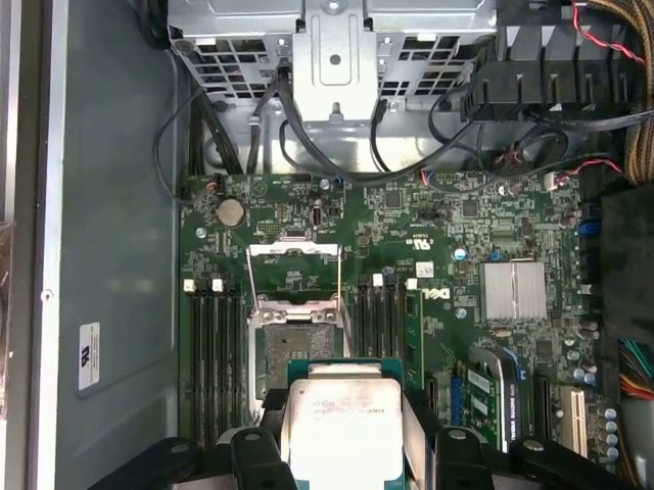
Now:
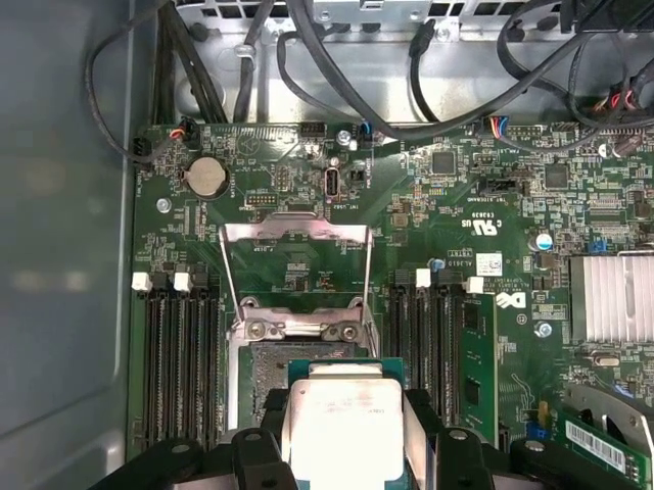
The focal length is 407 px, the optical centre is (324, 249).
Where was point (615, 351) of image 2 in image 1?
[510, 326]
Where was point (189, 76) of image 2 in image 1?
[215, 138]
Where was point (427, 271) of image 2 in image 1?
[380, 275]
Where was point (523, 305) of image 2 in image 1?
[448, 297]
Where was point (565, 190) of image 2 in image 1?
[476, 218]
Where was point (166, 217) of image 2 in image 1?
[202, 241]
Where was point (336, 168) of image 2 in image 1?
[319, 207]
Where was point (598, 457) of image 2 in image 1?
[480, 388]
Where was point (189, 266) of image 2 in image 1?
[219, 274]
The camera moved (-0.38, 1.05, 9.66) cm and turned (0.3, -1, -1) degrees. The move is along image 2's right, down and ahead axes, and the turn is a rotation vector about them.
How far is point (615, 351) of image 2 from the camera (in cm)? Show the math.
Same point in image 1: (510, 326)
Lens distortion: small
Corrected for the turn = (510, 326) rotated by (-0.3, 1, 1) degrees = (517, 332)
Disparity in x = 517 − 615 = -98 px
Pixels from centre = 517 − 324 = 193 px
Depth = (focal length × move right − pixels from centre × move ahead) ÷ disparity = (407 × (-0.38) − 193 × 9.66) ÷ (-98) = (-154.66 − 1864.38) ÷ (-98) = -2019.04 ÷ (-98) = 20.6 cm
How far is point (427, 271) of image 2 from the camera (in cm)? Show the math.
Same point in image 1: (380, 275)
Lens distortion: small
Corrected for the turn = (380, 275) rotated by (-0.3, 1, 1) degrees = (387, 278)
Disparity in x = 387 − 427 = -40 px
Pixels from centre = 387 − 324 = 63 px
Depth = (focal length × move right − pixels from centre × move ahead) ÷ disparity = (407 × (-0.38) − 63 × 9.66) ÷ (-40) = (-154.66 − 608.58) ÷ (-40) = -763.24 ÷ (-40) = 19.1 cm
